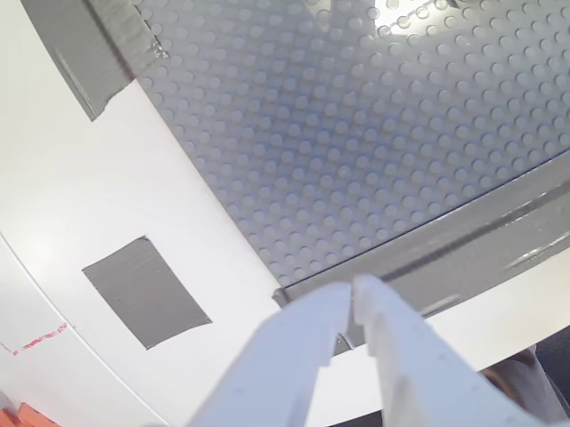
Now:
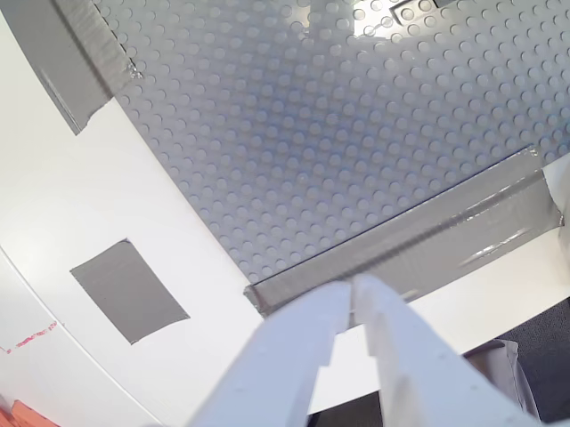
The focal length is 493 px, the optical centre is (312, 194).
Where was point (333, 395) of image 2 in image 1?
[363, 406]
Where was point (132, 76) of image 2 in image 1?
[156, 56]
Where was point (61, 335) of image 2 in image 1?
[70, 338]
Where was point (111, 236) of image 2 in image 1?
[128, 232]
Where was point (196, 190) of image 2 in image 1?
[225, 183]
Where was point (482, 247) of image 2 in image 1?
[528, 250]
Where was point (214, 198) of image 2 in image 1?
[244, 192]
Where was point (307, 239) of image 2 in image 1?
[346, 239]
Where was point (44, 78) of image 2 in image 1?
[59, 58]
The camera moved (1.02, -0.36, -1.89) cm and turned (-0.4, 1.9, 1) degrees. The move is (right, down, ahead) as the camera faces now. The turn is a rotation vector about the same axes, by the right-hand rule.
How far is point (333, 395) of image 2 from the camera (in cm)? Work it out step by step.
Match in image 1: (363, 406)
Lens distortion: too large to triangulate
Estimated depth ≈ 27.5 cm
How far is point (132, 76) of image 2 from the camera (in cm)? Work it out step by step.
Match in image 1: (156, 56)
Lens distortion: too large to triangulate
Estimated depth ≈ 19.6 cm
